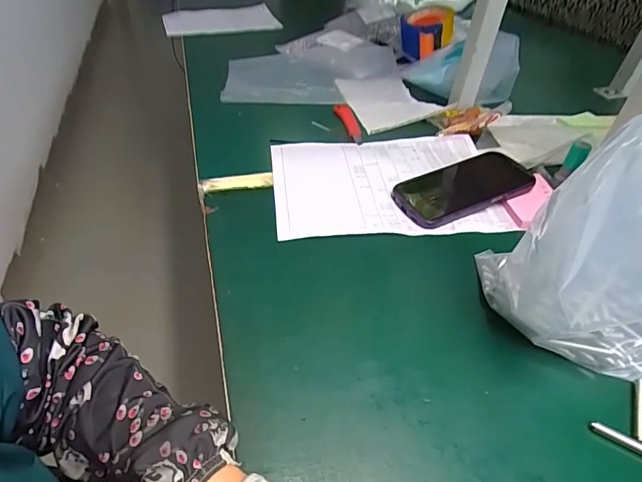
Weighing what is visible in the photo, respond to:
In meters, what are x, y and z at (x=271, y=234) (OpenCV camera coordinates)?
(-0.059, -0.007, 0.485)

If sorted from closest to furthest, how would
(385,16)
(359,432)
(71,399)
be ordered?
(71,399) < (359,432) < (385,16)

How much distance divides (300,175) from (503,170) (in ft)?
0.841

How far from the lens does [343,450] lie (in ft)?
0.997

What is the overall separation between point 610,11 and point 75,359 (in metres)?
1.351

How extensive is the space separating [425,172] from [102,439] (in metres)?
0.466

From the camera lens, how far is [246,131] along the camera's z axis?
3.588ft

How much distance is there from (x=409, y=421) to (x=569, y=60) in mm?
1232

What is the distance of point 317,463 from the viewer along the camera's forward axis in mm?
292

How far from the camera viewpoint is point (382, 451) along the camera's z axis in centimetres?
30.7

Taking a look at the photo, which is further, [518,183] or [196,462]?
[518,183]

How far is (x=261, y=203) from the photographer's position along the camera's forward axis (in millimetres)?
526

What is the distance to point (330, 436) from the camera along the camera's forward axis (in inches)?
12.24

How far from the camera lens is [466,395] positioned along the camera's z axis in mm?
350

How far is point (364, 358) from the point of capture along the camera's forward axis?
1.208ft

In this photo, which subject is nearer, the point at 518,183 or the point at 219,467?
the point at 219,467

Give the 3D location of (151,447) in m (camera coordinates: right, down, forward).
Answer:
(-0.101, 0.123, 0.235)

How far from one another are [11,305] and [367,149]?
19.38 inches

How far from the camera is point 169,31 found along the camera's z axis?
106.5 cm

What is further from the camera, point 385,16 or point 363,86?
point 385,16

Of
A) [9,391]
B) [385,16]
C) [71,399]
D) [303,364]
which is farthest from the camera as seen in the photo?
[385,16]

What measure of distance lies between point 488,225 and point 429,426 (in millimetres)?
279

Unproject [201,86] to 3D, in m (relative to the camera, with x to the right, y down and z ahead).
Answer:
(-0.282, -0.360, 0.999)
